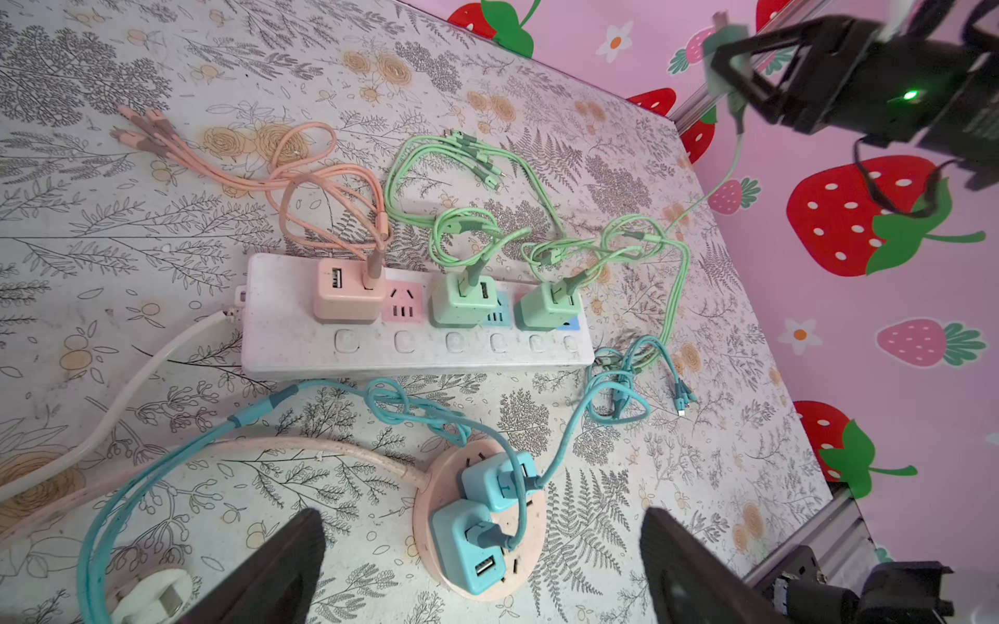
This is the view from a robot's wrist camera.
Please say if the white power strip at <411, 349> is on the left or right of the tool.
(A) right
(B) left
B
What distance separates the pink plug at <344, 294> from the camera?
(A) 21.0 centimetres
(B) 35.9 centimetres
A
Do we move right or left to line up with the pink plug at <344, 294>?
(A) right
(B) left
B
Which is in closer range of the fingertips, the free pink socket at <402, 303> or the round pink socket at <424, 521>?
(A) the round pink socket
(B) the free pink socket
A
If I want the jaws centered on the pink plug at <344, 294> vertically in the wrist view, how far up or down do I go? Use cm.
Up by 1.0 centimetres.
How far in front of the tool tip does the white power strip at <411, 349> sit along the approach axis, ignoring sideways offset?
(A) 17.2 centimetres
(B) 28.7 centimetres
A
